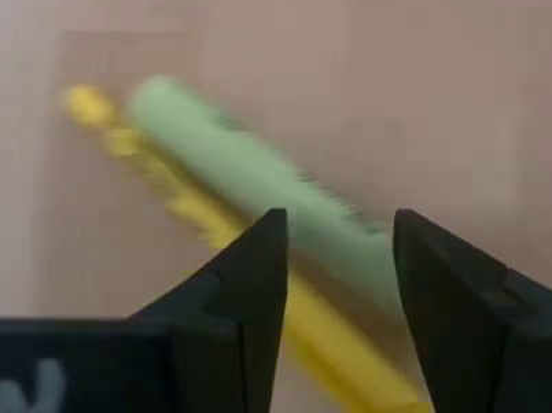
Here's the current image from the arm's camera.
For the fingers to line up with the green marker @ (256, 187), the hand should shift 0.021 m left.
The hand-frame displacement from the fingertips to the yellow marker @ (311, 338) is 0.007 m left, 0.025 m down and 0.004 m back.
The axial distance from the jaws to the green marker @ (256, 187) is 0.013 m.
